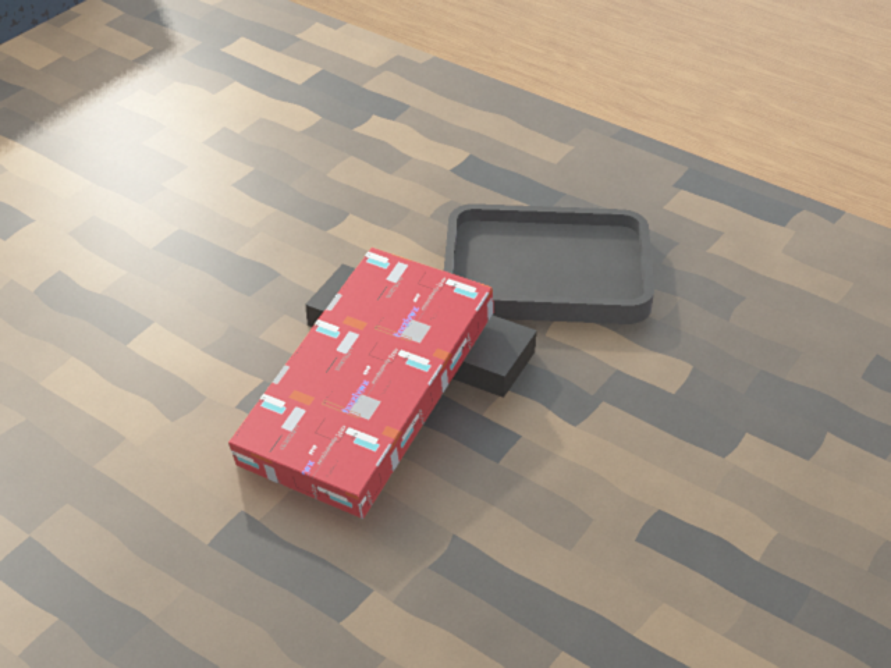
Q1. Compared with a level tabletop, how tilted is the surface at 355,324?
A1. 9°

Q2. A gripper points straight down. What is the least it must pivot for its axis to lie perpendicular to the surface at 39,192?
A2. 0°

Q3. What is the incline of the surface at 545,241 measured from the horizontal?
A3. 0°

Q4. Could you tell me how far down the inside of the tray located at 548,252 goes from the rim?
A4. 9 millimeters

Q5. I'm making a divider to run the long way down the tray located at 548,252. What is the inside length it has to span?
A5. 105 millimeters

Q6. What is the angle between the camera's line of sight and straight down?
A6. 47°

